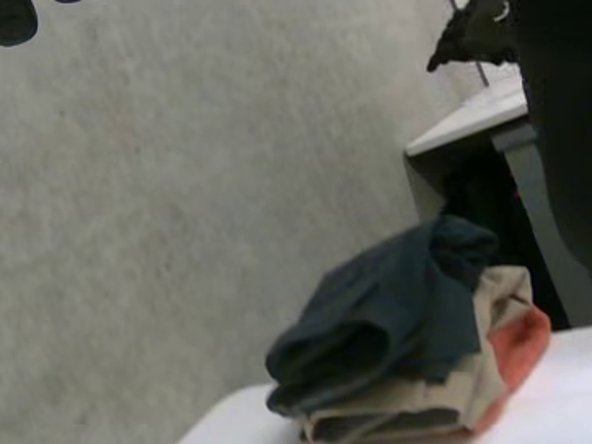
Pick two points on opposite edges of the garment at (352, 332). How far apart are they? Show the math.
Physical span ~ 21.3 cm
Opposite edges: (267, 366), (473, 286)
Span in pixels = sqrt((473 - 267)**2 + (366 - 286)**2) = 221 px
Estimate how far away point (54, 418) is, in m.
0.726
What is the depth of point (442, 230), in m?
0.622
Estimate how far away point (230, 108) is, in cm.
117.7
